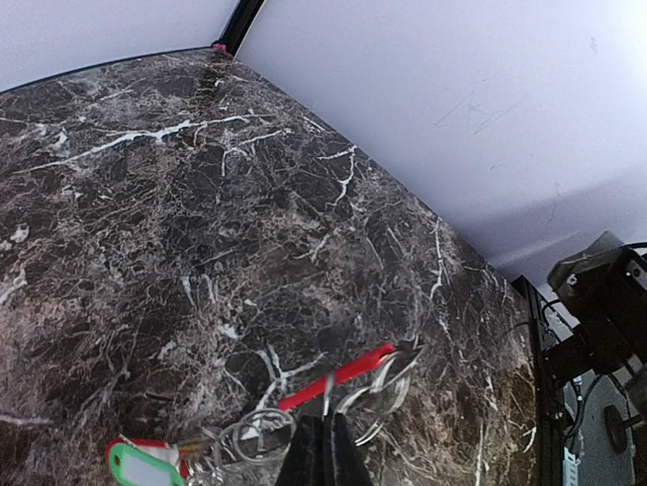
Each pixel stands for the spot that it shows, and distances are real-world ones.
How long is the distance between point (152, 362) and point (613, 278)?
319mm

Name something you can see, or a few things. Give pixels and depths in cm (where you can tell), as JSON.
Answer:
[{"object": "green tag", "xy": [142, 468], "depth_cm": 14.2}, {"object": "red segment", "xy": [339, 375]}]

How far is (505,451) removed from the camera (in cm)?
28.6

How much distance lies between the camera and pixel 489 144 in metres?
0.51

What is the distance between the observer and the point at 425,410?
0.27 metres

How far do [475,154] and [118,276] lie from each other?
21.49 inches

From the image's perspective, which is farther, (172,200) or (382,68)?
(382,68)

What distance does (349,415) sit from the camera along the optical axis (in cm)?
23.4

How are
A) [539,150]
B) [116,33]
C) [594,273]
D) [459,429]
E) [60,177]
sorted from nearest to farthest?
1. [594,273]
2. [60,177]
3. [459,429]
4. [116,33]
5. [539,150]

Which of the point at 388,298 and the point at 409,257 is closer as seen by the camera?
the point at 388,298

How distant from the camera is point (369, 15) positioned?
18.91 inches

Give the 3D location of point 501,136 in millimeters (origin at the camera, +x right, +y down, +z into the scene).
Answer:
(308, -178, 497)

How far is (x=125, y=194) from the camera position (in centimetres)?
24.7

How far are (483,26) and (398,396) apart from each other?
0.52 meters

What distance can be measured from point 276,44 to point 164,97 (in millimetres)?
308

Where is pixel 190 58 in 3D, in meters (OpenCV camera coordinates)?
(-0.185, -0.277, 0.444)

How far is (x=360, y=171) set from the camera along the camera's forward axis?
0.48 metres

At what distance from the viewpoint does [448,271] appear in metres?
0.44
